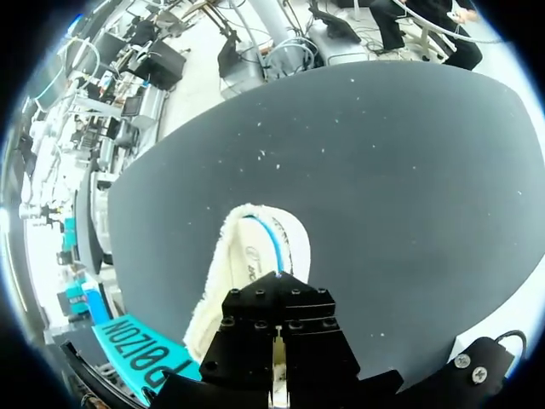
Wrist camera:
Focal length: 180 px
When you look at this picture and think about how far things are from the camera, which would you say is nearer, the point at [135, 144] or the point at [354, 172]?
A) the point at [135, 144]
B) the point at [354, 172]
B)
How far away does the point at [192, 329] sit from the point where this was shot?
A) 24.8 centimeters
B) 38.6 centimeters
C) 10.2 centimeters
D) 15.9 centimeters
C)
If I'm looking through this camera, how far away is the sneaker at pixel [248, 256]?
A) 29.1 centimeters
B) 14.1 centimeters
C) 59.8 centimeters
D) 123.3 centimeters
B)
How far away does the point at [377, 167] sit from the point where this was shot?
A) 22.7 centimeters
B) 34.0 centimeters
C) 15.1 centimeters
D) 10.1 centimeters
C)
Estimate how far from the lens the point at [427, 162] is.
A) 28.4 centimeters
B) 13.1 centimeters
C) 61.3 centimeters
B)
